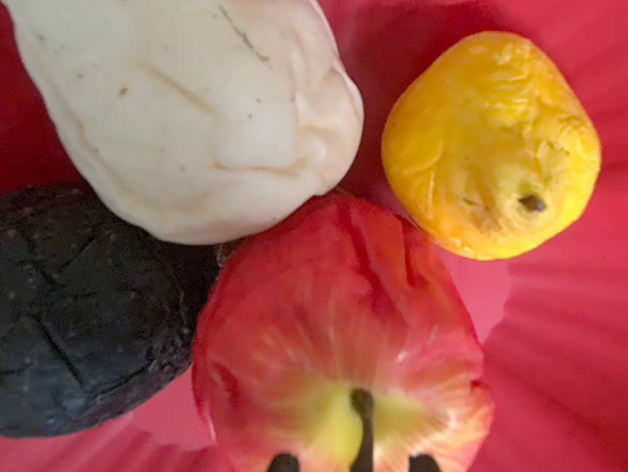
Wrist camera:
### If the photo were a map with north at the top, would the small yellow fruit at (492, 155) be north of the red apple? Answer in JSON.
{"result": "yes"}

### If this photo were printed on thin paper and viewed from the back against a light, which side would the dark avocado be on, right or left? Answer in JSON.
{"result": "right"}

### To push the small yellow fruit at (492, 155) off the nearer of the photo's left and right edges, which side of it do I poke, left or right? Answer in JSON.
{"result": "left"}

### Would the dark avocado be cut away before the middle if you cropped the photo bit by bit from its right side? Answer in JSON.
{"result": "no"}

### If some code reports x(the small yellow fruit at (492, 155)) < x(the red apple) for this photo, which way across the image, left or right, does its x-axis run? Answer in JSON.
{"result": "left"}

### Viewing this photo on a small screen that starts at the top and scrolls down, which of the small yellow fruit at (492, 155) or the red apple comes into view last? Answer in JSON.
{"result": "the red apple"}

